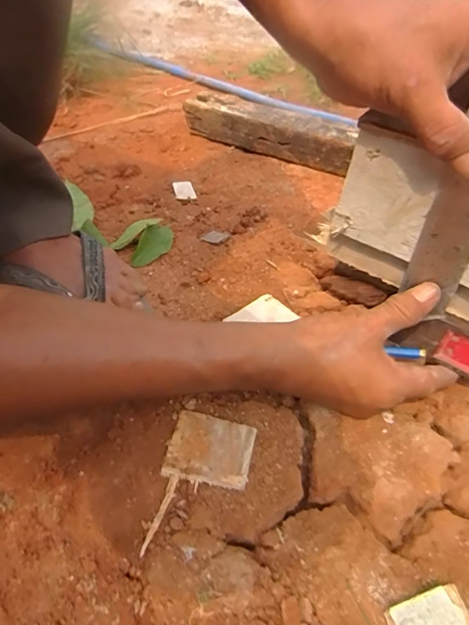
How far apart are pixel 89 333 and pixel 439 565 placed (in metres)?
0.248

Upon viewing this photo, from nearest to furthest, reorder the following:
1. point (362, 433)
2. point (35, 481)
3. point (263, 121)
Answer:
point (35, 481) < point (362, 433) < point (263, 121)

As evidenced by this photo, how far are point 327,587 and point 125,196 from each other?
1.618ft

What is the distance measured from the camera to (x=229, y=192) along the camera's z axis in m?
0.589

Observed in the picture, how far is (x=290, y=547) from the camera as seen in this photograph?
271 mm

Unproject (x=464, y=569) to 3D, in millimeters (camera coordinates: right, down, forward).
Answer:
(135, 151, 259)

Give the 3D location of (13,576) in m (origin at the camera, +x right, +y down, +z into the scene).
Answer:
(-0.124, 0.148, 0.243)

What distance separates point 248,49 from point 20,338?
3.754 ft

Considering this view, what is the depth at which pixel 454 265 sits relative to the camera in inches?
11.85

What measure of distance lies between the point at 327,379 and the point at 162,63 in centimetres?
95.5

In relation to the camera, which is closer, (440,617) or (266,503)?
(440,617)

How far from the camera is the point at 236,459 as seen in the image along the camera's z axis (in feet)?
0.988

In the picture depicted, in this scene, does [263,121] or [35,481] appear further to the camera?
[263,121]

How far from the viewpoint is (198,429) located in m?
0.317

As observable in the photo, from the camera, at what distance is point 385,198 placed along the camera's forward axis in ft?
0.999

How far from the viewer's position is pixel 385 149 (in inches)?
11.22

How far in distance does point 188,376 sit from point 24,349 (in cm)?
9.4

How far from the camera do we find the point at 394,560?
0.879 ft

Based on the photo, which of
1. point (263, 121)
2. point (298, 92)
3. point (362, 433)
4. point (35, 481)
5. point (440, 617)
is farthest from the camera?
point (298, 92)

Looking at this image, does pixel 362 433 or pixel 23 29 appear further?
pixel 362 433

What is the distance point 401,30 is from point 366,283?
10.22 inches

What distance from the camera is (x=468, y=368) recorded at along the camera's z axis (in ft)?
1.109

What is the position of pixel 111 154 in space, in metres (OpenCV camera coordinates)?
(-0.195, -0.250, 0.679)
